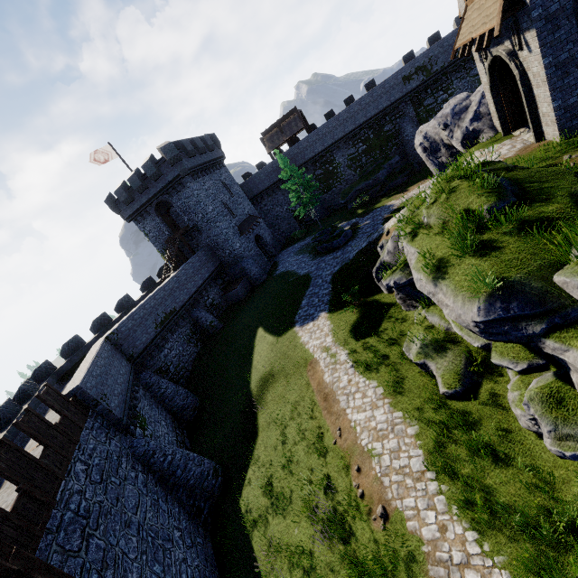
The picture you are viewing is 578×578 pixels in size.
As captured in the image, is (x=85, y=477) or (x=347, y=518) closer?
(x=347, y=518)

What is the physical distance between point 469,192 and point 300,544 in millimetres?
12947

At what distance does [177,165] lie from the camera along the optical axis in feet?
96.1

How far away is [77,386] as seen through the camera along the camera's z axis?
511 inches

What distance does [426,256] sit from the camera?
9484 mm

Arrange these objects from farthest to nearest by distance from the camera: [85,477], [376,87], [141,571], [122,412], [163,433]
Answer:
[376,87], [163,433], [122,412], [85,477], [141,571]

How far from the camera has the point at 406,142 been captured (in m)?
35.7

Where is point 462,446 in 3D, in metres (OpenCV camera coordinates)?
(5.07, 4.59, 8.42)

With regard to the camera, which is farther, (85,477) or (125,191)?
(125,191)

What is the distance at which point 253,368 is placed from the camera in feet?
66.8

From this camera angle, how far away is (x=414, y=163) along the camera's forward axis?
34.2 metres

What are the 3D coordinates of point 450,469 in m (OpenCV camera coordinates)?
(4.46, 4.99, 8.00)

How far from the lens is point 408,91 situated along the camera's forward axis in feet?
110

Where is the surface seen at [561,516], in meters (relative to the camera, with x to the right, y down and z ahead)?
(5.82, 4.85, 6.18)

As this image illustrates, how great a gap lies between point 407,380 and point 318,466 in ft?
16.6

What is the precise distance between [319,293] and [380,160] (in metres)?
22.6

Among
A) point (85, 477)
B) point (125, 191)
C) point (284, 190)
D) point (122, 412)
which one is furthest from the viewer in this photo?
point (284, 190)

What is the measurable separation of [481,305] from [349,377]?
24.8ft

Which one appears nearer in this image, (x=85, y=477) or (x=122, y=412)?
(x=85, y=477)

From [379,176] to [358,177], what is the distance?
3057 millimetres

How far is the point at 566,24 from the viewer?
30.8ft

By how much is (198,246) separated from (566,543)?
113 ft

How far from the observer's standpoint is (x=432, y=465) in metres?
8.38
